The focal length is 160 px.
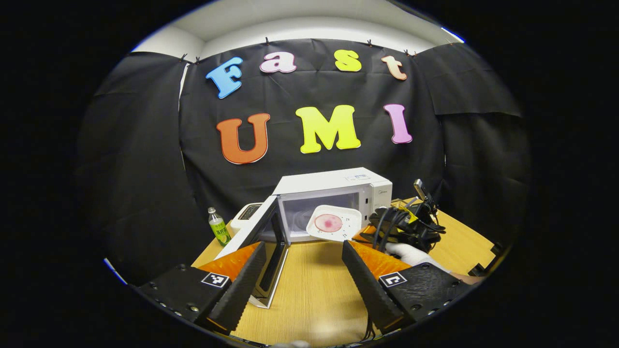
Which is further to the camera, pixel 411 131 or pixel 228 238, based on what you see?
pixel 411 131

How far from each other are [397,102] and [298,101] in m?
0.62

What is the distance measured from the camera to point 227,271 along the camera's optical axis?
0.265ft

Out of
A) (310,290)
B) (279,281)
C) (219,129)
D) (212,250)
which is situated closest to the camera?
(310,290)

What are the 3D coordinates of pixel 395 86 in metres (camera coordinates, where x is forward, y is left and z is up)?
(0.727, -0.579, 0.675)

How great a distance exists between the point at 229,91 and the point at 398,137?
1.04 meters

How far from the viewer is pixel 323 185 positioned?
1.649 ft

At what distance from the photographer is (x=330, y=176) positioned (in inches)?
24.21

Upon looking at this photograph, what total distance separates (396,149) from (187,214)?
4.220 ft

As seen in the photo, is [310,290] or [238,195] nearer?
[310,290]

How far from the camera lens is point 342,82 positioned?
0.75m

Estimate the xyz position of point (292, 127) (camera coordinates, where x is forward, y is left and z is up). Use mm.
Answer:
(782, 80, 294)

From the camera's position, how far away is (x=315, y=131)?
80.0 centimetres

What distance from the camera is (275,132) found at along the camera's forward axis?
77.0 cm

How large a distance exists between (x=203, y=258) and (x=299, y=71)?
1163 millimetres

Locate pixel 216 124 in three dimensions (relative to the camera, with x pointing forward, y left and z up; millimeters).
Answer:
(700, 501, 322)

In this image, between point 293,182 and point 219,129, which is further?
point 219,129

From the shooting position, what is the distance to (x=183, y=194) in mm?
643

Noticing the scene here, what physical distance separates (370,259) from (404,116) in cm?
100.4

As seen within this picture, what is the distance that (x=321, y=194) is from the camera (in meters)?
0.47

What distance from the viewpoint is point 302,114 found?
777 millimetres

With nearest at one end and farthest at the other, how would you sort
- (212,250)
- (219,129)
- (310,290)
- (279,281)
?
(310,290)
(279,281)
(212,250)
(219,129)

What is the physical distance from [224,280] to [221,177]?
80.3 cm
